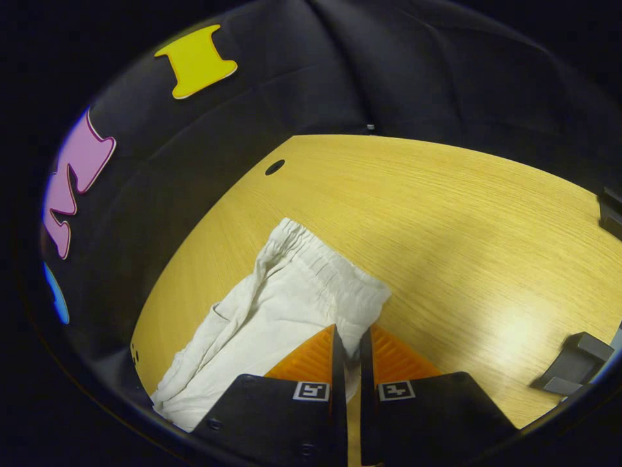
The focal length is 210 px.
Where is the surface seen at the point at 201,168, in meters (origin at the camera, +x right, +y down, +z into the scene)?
(-0.310, -0.199, 0.492)

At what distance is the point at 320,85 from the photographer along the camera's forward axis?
52.7cm

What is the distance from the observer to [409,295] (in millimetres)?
151

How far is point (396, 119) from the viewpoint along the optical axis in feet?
1.934

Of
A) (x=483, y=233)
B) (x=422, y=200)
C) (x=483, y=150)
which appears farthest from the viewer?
(x=483, y=150)

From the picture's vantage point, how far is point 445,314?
12.5 centimetres

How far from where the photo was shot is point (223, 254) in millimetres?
342

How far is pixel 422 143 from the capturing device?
27.1cm

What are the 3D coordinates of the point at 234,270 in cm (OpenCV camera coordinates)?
(-11.8, 6.1, 29.7)

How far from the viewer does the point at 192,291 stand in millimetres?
335

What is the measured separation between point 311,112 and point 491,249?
0.681m

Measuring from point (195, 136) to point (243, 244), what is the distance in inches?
14.76

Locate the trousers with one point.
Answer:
[271,311]

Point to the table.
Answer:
[453, 214]

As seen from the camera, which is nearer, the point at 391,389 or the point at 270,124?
the point at 391,389

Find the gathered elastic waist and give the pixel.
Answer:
[317, 256]

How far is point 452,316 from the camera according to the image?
121mm

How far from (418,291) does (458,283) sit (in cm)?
3.6

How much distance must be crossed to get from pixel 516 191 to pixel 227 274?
40.6 centimetres
